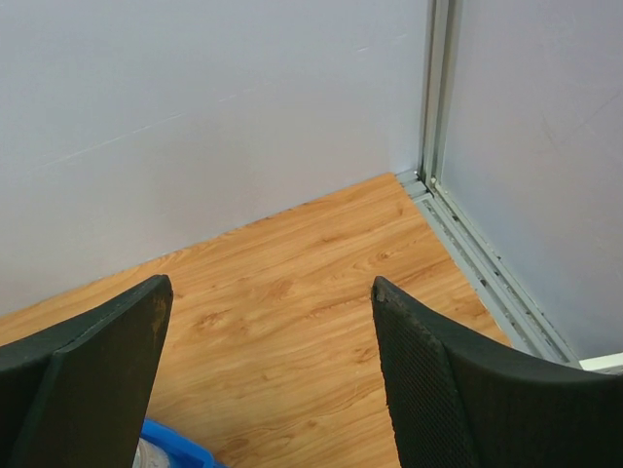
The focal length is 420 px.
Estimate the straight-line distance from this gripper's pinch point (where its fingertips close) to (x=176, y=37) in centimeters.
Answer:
40.4

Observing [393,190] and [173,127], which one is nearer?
[173,127]

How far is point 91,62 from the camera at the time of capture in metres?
0.44

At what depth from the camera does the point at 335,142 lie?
63.9 centimetres

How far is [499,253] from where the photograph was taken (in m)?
0.64

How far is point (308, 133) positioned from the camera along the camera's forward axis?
0.61 meters

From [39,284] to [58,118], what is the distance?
0.31 meters

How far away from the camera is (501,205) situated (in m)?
0.59

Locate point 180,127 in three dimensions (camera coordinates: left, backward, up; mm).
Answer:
(169, -530, 138)

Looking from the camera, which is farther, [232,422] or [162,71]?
[232,422]

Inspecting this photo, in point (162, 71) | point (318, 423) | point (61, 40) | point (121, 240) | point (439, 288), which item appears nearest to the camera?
point (61, 40)

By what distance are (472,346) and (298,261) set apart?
56.0cm

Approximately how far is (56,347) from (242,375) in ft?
1.63

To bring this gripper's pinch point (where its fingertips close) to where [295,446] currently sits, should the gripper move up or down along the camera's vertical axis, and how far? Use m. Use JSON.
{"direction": "down", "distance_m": 0.230}

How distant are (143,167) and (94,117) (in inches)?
3.64

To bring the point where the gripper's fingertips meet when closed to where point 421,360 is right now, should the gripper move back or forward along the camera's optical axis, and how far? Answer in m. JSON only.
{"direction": "back", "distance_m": 0.054}

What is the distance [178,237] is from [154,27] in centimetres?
33.3

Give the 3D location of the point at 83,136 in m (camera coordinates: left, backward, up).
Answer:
(0.280, -0.493, 0.120)

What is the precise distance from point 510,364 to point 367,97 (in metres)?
0.57

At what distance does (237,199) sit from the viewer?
0.65m

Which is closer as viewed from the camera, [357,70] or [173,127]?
[173,127]

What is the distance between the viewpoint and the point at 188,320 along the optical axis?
610 millimetres

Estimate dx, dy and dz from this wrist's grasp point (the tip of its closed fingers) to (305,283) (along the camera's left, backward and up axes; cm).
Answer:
(-0.6, -47.1, -5.4)

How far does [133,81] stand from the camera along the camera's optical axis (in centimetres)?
46.6

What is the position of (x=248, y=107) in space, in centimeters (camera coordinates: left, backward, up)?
(8.3, -54.4, 16.5)

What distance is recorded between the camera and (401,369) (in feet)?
0.36

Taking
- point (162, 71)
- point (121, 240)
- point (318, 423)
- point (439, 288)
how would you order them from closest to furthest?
point (162, 71), point (318, 423), point (439, 288), point (121, 240)
